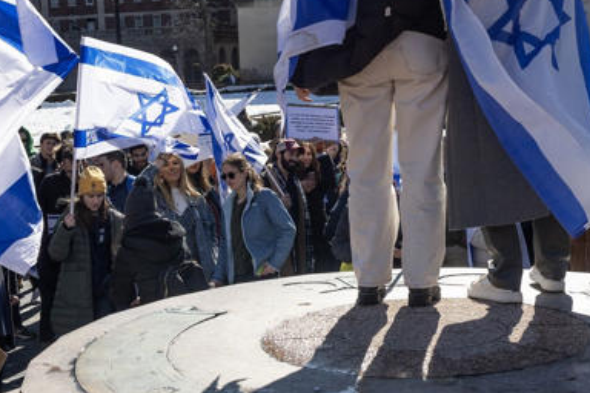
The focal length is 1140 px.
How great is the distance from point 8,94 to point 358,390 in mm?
3216

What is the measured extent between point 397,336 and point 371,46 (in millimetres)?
1167

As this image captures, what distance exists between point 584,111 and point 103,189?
5.27 m

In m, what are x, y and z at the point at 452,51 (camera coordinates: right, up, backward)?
(0.66, 0.60, -4.71)

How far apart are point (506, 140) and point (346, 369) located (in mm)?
1165

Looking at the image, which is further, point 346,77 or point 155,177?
point 155,177

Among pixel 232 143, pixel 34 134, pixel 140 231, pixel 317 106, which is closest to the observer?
pixel 140 231

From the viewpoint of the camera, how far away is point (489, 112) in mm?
4521

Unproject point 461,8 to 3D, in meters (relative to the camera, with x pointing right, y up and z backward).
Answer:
(0.67, 0.76, -4.53)

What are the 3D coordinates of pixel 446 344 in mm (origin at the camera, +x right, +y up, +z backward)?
(558, -546, -4223)

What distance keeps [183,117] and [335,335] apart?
650 centimetres

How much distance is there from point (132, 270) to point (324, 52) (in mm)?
4361

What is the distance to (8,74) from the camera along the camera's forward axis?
6295mm

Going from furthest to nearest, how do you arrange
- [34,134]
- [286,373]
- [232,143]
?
[34,134], [232,143], [286,373]

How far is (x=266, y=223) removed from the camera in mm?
9062

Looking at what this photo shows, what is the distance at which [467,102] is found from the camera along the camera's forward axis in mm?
4716

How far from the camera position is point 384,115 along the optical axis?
4779mm

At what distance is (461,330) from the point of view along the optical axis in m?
4.43

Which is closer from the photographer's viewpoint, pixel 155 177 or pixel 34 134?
pixel 155 177

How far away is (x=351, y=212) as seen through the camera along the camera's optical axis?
16.0 ft

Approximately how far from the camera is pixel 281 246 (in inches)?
354

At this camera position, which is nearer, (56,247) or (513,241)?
(513,241)

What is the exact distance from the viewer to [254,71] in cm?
6965
